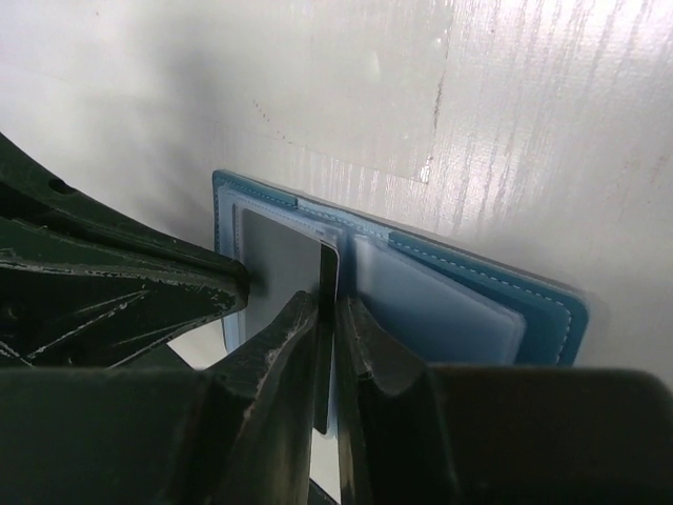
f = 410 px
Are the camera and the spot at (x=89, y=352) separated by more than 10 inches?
Nope.
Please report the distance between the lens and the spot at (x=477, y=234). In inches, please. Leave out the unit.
4.5
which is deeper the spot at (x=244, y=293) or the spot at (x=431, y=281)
spot at (x=244, y=293)
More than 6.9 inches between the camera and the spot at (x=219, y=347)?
Yep.
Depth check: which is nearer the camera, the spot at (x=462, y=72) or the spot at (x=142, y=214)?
spot at (x=462, y=72)
